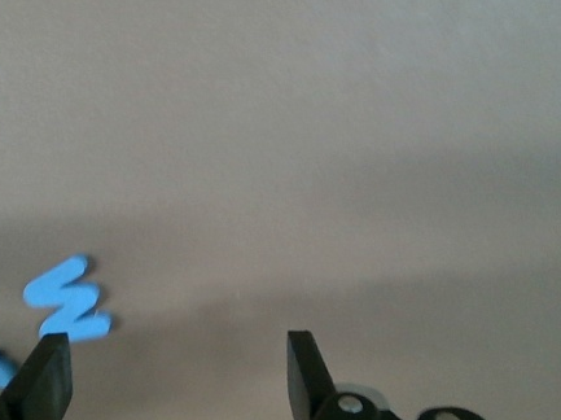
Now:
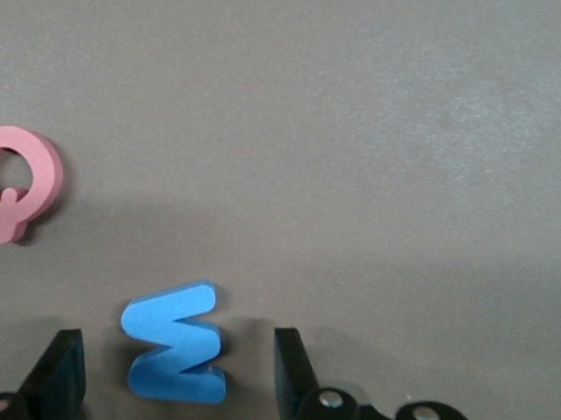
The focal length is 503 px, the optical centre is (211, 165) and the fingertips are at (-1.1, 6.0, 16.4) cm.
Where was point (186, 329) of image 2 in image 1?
[70, 290]
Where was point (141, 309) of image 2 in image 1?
[35, 285]
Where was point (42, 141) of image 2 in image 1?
out of view
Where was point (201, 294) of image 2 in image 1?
[75, 264]
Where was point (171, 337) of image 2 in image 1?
[61, 299]
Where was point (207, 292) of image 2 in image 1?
[79, 261]
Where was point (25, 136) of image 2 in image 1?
out of view
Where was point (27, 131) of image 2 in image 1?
out of view
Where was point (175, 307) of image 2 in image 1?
[59, 278]
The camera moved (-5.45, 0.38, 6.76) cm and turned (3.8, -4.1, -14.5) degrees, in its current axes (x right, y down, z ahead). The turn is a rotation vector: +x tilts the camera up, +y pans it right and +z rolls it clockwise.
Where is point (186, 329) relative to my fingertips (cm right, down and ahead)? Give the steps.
Match in image 1: (70, 290)
Lens distortion: small
Without the rotation = (70, 290) rotated by (-3.8, 4.1, 14.5) degrees = (75, 288)
Shift in x = 75 − 186 = -111 px
Pixels from centre = 75 − 211 = -136 px
Depth = (focal length × move right − pixels from centre × move ahead) ÷ shift = (503 × (-5.45) − (-136) × 6.76) ÷ (-111) = (-2741.35 − (-919.36)) ÷ (-111) = -1821.99 ÷ (-111) = 16.4 cm
Right of the camera = (x − centre x) × depth ÷ focal length = (186 − 211) × 16.4 ÷ 503 = -0.8 cm
Down from the camera = (y − centre y) × depth ÷ focal length = (329 − 165) × 16.4 ÷ 503 = 5.3 cm
From the fingertips = (right, down, depth) − fingertips = (-0.8, 5.3, 16.4) − (-1.1, 6.0, 16.4) = (0.3, -0.7, 0.0) cm
Between the fingers? yes
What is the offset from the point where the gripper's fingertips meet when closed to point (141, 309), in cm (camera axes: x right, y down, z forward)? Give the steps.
Match in image 1: (35, 285)
Lens distortion: small
Without the rotation = (35, 285) rotated by (-3.8, 4.1, 14.5) degrees = (44, 274)
Shift in x = 44 − 141 = -97 px
Pixels from centre = 44 − 211 = -167 px
Depth = (focal length × move right − pixels from centre × move ahead) ÷ shift = (503 × (-5.45) − (-167) × 6.76) ÷ (-97) = (-2741.35 − (-1128.92)) ÷ (-97) = -1612.43 ÷ (-97) = 16.6 cm
Right of the camera = (x − centre x) × depth ÷ focal length = (141 − 211) × 16.6 ÷ 503 = -2.3 cm
Down from the camera = (y − centre y) × depth ÷ focal length = (309 − 165) × 16.6 ÷ 503 = 4.8 cm
From the fingertips = (right, down, depth) − fingertips = (-2.3, 4.8, 16.6) − (-1.1, 6.0, 16.4) = (-1.2, -1.2, 0.2) cm
Between the fingers? maybe
